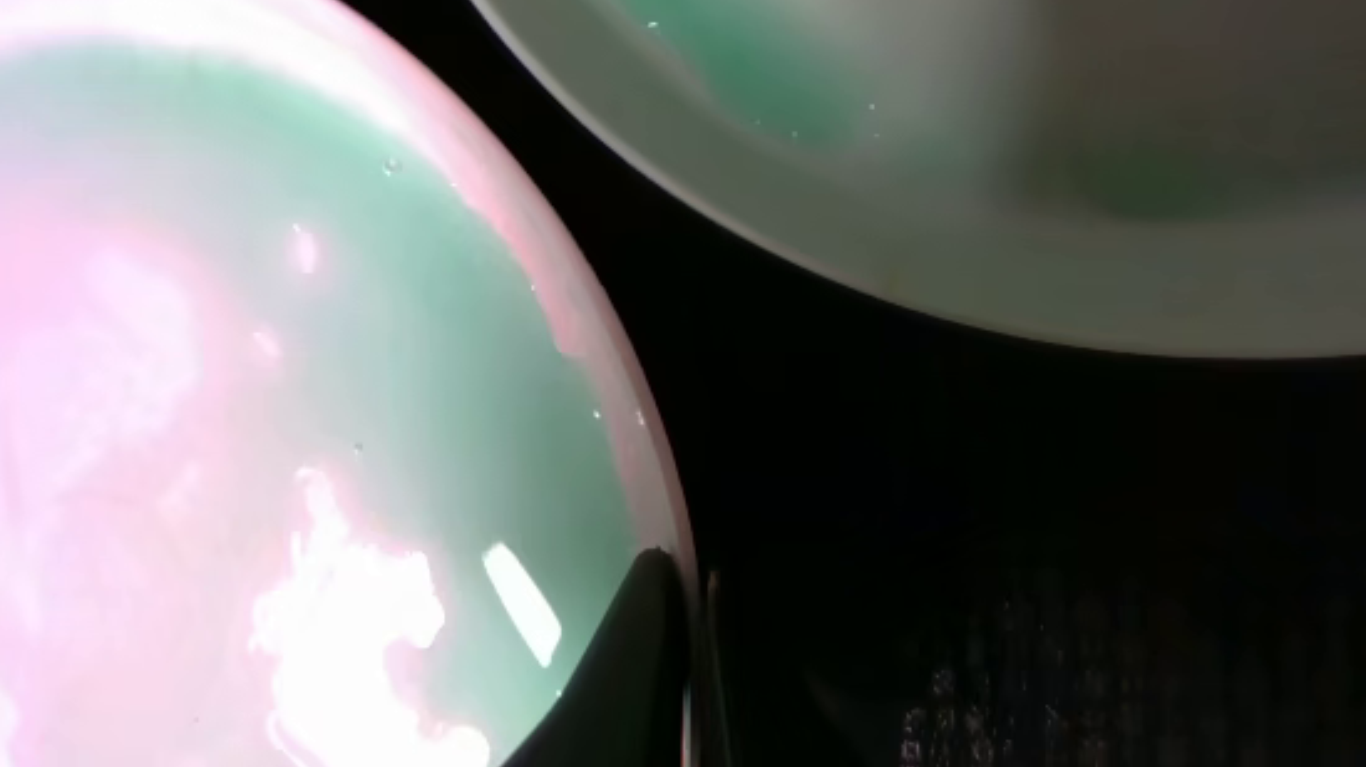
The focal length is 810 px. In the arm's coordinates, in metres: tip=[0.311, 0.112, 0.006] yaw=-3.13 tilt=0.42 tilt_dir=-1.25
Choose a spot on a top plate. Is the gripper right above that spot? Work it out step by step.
Top plate: pixel (1074, 107)
Going straight down, the gripper lands at: (684, 579)
Gap right in the picture ≈ 0.046 m
Gap up in the picture ≈ 0.058 m
Picture right, in the arm's axes = (cos(yaw), sin(yaw)) = (cos(-3.13), sin(-3.13)) = (-1.000, -0.012)
Picture up, in the arm's axes = (-sin(yaw), cos(yaw)) = (0.012, -1.000)
Move = gap right · picture right + gap up · picture up = 0.046 · (-1.000, -0.012) + 0.058 · (0.012, -1.000) = (-0.045, -0.059) m
Target = tip + move = (0.311, 0.112) + (-0.045, -0.059) = (0.266, 0.053) m
Distance to move = √((-0.045)² + (-0.059)²) = 0.074 m
Lined up (within 0.02 m)? 0.074 ≥ 0.02, so no
